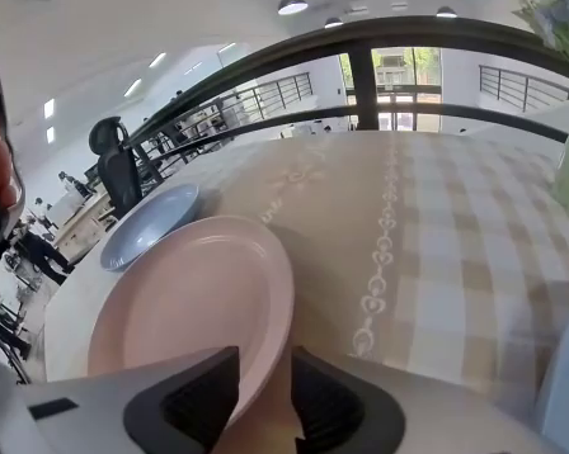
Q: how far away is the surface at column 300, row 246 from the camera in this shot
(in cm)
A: 21.7 centimetres
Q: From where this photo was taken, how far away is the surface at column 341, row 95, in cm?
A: 639.9 centimetres
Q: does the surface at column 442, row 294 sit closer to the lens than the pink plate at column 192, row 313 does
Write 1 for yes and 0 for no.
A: 1
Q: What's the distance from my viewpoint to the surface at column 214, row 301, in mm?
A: 189 millimetres
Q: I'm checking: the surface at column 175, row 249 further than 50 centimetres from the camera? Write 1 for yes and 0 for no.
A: 0
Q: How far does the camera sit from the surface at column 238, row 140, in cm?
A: 394.8 centimetres
